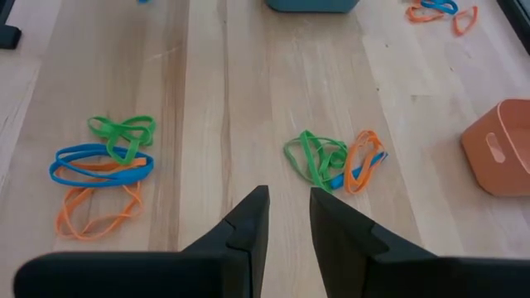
Question: How much further along its pointing direction must the tool tip go to reach the level of the orange basket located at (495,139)?
Answer: ~6.7 in.

Question: lateral offset of the orange basket from the gripper fingers?
Answer: Right by 9.0 in.

